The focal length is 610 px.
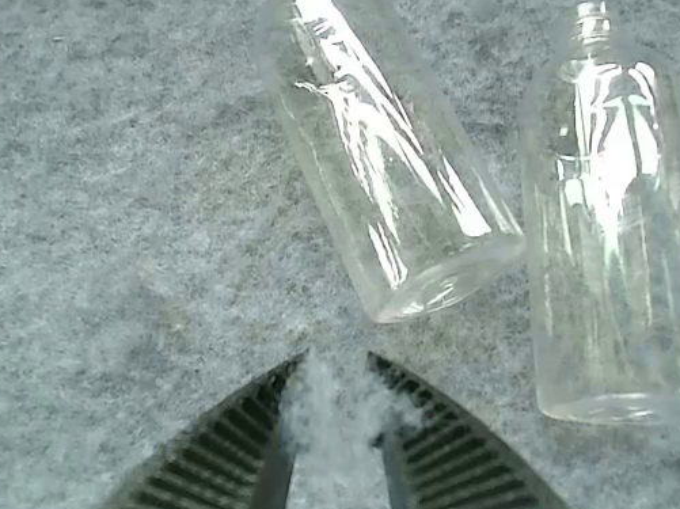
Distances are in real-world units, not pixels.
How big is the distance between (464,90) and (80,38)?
0.13m

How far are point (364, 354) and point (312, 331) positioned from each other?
0.01 metres

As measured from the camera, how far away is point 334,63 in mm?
159

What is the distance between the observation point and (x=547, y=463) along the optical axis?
0.494ft

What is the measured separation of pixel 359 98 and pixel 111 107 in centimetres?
8.7

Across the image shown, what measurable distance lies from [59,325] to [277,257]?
0.204 ft

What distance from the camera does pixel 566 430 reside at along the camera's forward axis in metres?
0.15

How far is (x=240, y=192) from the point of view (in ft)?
0.60

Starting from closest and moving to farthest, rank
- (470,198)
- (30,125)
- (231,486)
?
(231,486) < (470,198) < (30,125)

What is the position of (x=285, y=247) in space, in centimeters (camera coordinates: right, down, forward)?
(-1.6, -0.2, 17.5)

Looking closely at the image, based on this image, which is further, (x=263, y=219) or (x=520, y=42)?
(x=520, y=42)

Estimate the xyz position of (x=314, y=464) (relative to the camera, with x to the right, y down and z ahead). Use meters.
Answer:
(-0.006, 0.053, 0.153)

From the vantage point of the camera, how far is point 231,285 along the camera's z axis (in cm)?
17.2

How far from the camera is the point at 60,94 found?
19.8 centimetres

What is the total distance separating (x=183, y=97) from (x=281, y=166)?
4.1 centimetres

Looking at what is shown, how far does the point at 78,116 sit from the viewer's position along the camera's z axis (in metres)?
0.20

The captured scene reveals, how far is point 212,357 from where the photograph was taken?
0.16 m

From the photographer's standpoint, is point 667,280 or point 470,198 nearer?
point 470,198

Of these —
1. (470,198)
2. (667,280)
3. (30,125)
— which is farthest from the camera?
(30,125)

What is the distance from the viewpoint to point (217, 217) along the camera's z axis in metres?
0.18

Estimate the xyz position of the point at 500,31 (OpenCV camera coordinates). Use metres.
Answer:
(0.052, -0.072, 0.201)

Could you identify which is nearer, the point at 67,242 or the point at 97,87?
the point at 67,242

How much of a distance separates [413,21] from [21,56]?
0.421 feet
